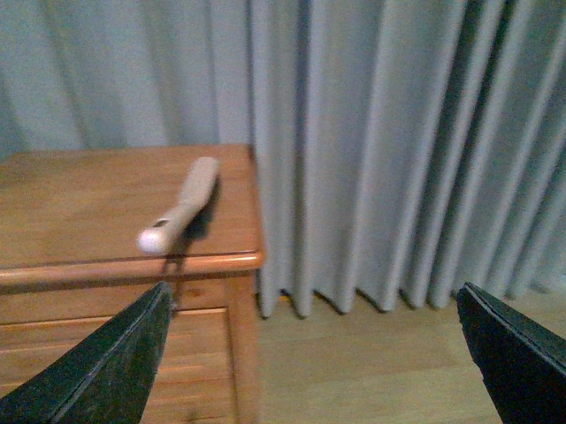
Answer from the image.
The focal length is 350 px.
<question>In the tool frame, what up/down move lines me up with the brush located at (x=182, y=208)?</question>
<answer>down: 4.8 in</answer>
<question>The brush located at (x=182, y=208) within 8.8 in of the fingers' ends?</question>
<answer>no</answer>
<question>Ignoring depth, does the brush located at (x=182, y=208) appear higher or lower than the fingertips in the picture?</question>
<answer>higher</answer>
